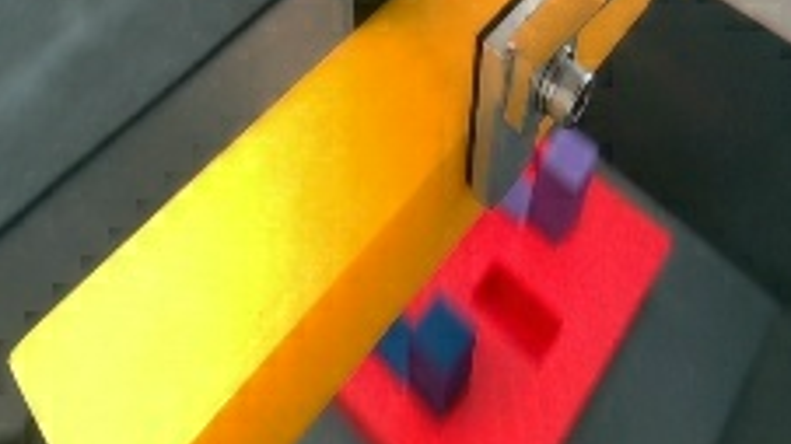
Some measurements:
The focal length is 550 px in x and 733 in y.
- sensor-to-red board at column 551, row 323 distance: 401 millimetres
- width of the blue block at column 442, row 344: 35 millimetres
